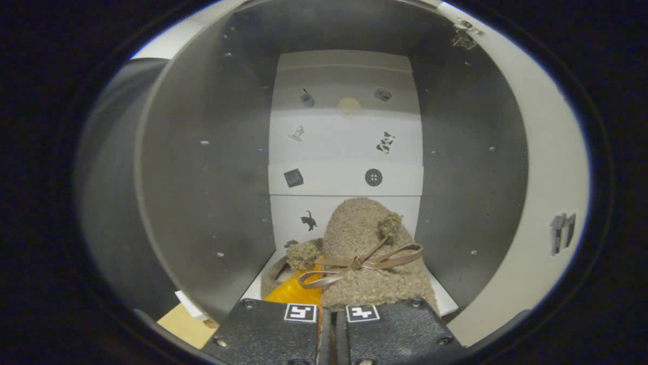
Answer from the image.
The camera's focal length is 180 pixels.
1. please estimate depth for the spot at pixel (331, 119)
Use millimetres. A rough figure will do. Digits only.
371
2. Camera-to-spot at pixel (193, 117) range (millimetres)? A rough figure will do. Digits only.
153
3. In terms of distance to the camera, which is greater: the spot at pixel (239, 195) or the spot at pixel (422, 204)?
spot at pixel (422, 204)
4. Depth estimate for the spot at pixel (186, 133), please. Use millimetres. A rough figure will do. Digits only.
147
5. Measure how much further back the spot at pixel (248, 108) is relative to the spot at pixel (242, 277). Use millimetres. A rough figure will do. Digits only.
43
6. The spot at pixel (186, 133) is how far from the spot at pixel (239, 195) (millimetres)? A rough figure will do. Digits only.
149
